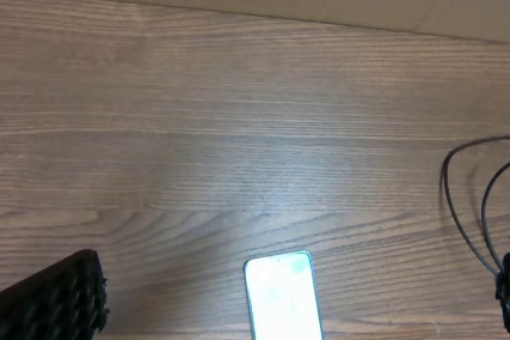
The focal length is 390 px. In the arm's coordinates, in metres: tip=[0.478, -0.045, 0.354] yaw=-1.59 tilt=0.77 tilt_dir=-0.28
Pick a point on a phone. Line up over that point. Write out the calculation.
Phone: at (286, 322)
Spot straight below the gripper: (210, 249)
Offset right in the image ~ 0.085 m
Offset up in the image ~ -0.076 m
Image right, in the arm's axes = (cos(yaw), sin(yaw)) = (cos(-1.59), sin(-1.59)) = (-0.019, -1.000)
Image up, in the arm's axes = (-sin(yaw), cos(yaw)) = (1.000, -0.019)
Move = offset right * image right + offset up * image up = 0.085 * (-0.019, -1.000) + (-0.076) * (1.000, -0.019) = (-0.078, -0.084) m
Target = tip + move = (0.478, -0.045) + (-0.078, -0.084) = (0.400, -0.129) m
Length of the move = sqrt((-0.078)**2 + (-0.084)**2) = 0.115 m
Already lined up (within 0.02 m)? 0.115 >= 0.02, so no
